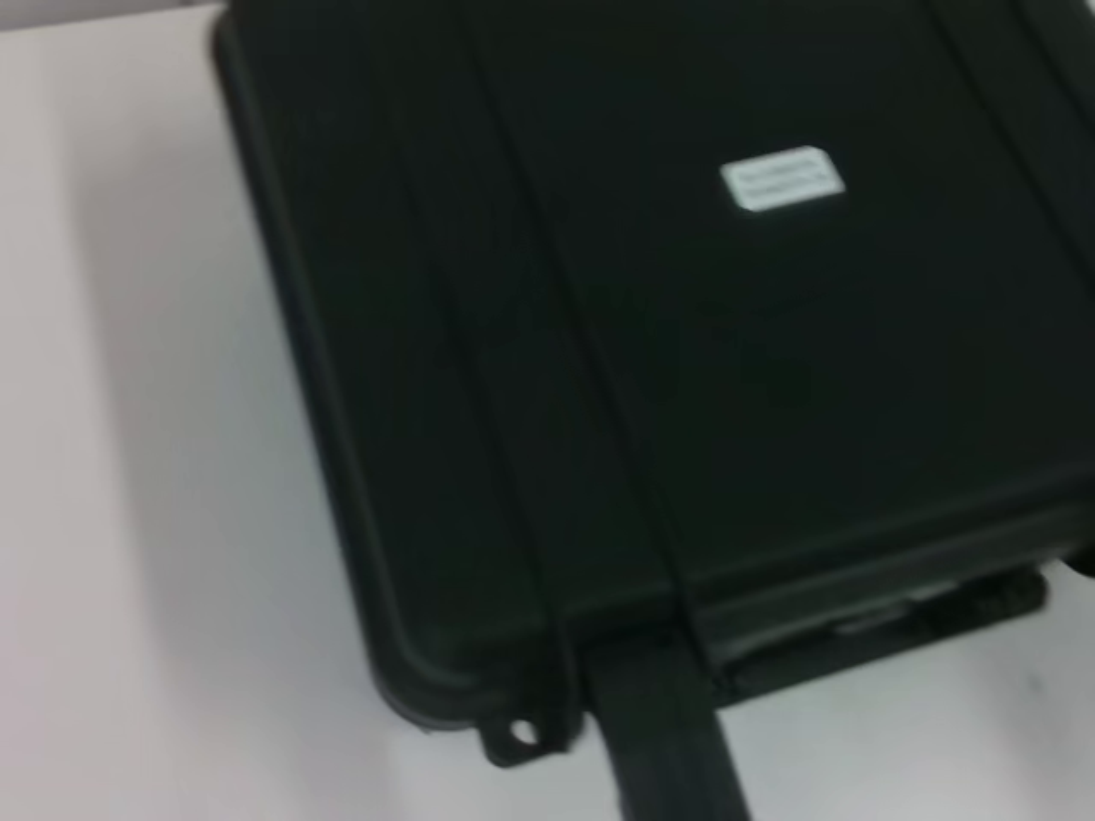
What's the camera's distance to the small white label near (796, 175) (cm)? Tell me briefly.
Depth: 27.7 cm.

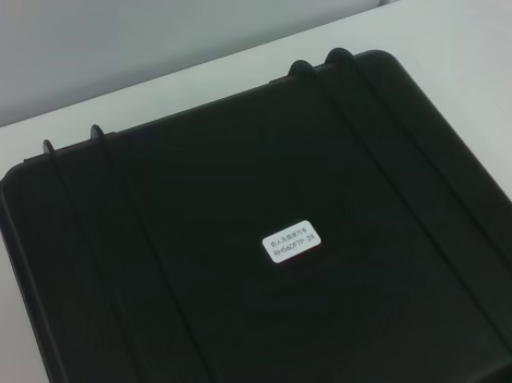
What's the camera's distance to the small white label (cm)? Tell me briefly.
Depth: 34.6 cm.

